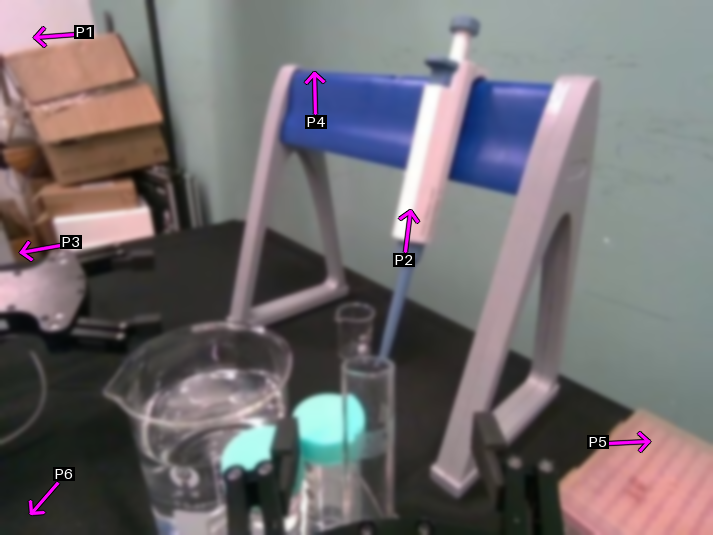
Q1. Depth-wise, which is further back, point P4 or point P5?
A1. Point P4.

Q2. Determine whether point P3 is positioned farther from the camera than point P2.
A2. Yes.

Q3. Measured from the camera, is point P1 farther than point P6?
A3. Yes.

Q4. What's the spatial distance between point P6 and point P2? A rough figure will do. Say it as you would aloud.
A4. Thirty-two centimetres.

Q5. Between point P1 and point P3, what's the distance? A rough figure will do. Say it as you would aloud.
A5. One hundred four centimetres.

